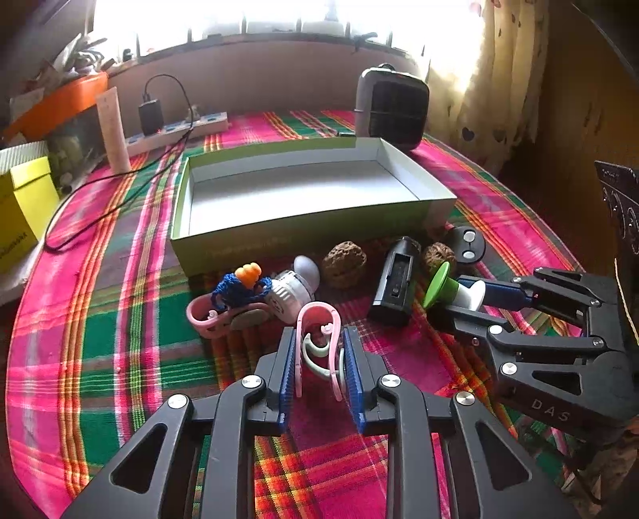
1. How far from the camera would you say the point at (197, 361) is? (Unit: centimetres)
12.4 centimetres.
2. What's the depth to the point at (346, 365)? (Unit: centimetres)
10.0 centimetres.
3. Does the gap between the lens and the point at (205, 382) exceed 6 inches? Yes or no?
No.
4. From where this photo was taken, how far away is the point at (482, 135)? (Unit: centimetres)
61.4 centimetres.
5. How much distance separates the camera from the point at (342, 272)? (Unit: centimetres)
15.1 centimetres.
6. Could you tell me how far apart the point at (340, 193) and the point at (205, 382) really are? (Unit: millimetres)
207 millimetres.
